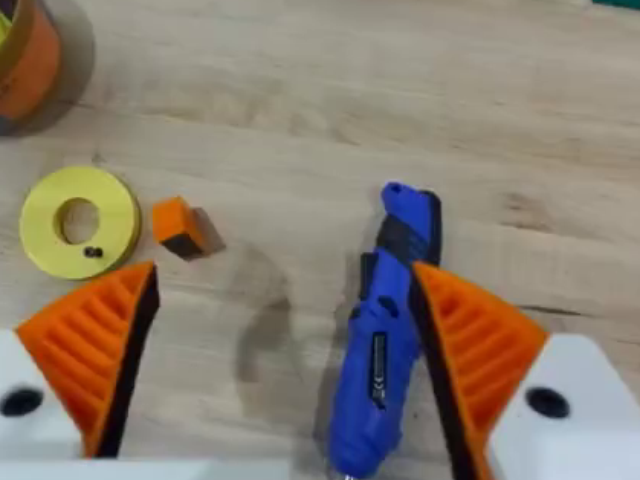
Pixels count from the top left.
Comparing the point at (507, 191) with the blue screwdriver located at (381, 337), the object at greater depth is the point at (507, 191).
From where the picture was taken, the tiny dark screw located at (92, 252) is about 402 mm away.
The point at (141, 75) has a depth from the camera of 449 mm.
The 3D distance between the point at (494, 254) and the blue screwdriver located at (381, 337) comes to 119 mm.
In this image, the depth of the point at (539, 20) is roughly 470 mm.
From the look of it, the point at (549, 37) is 468 mm from the camera.
The range from the camera to the point at (539, 26) is 469 mm.
The range from the camera to the point at (494, 254) is 436 mm.
